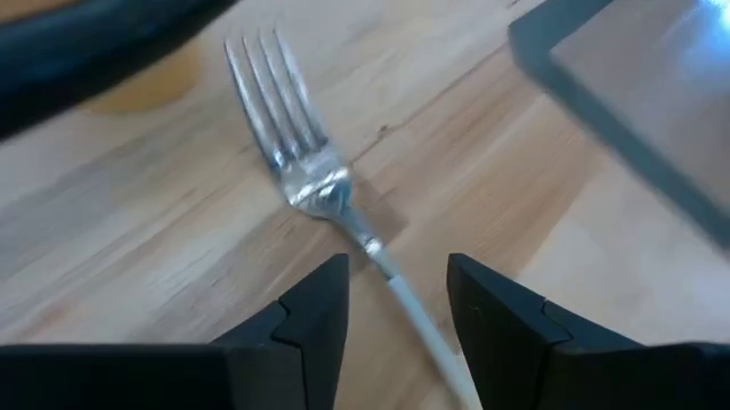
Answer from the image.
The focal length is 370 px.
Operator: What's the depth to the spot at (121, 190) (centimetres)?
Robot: 11.9
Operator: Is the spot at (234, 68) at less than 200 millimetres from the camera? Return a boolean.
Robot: true
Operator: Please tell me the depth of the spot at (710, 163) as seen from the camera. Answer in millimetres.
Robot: 196
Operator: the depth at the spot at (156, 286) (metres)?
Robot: 0.111
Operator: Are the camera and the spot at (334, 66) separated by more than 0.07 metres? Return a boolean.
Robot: true
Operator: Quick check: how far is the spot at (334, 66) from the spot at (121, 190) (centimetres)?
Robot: 9.6
